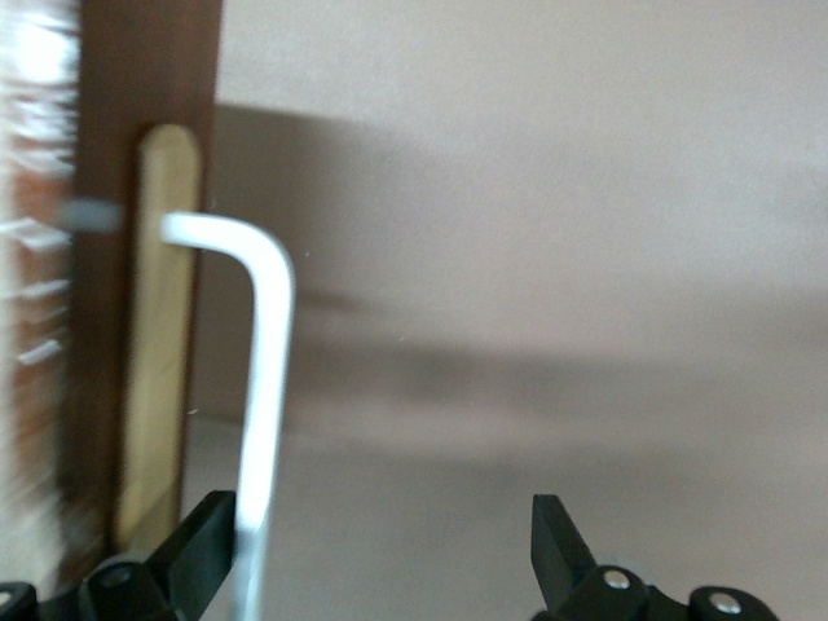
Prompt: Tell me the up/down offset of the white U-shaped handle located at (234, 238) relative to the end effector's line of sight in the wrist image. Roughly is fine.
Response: 0.09 m up

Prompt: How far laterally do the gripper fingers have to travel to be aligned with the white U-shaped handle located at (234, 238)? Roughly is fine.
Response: 0.04 m to the left

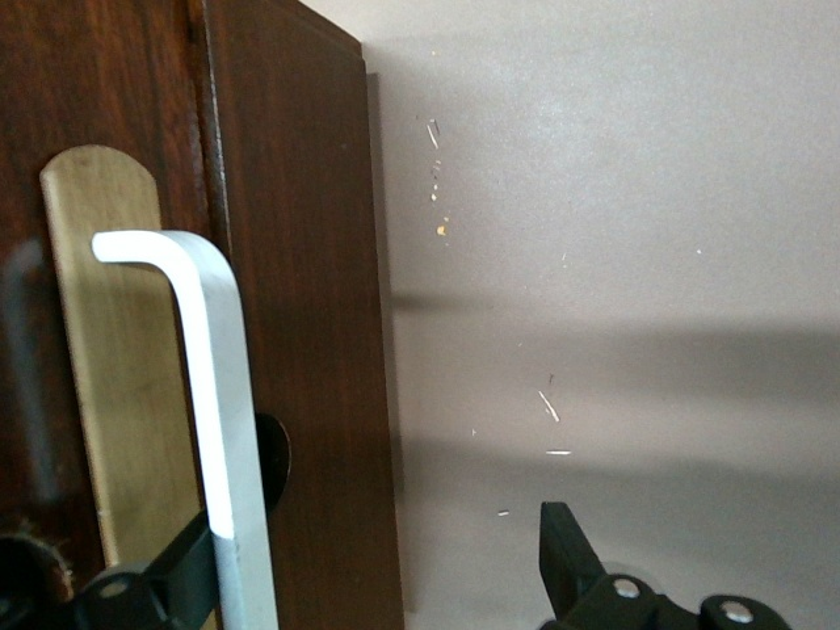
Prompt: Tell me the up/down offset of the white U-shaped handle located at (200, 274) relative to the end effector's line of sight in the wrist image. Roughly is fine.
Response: 0.08 m up

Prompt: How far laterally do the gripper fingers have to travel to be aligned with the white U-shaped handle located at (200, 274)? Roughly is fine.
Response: 0.04 m to the left

